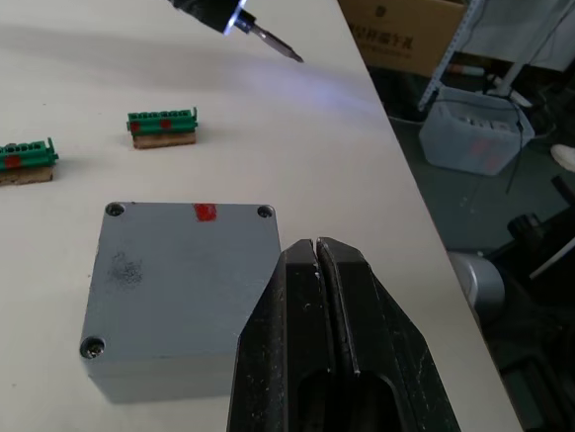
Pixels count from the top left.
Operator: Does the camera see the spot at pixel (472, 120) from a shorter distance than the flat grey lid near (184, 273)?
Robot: no
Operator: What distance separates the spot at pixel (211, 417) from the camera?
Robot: 177 millimetres
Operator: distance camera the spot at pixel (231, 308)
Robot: 152 millimetres
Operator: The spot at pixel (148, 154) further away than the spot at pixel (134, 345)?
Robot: yes
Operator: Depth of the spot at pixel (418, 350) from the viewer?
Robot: 64 millimetres
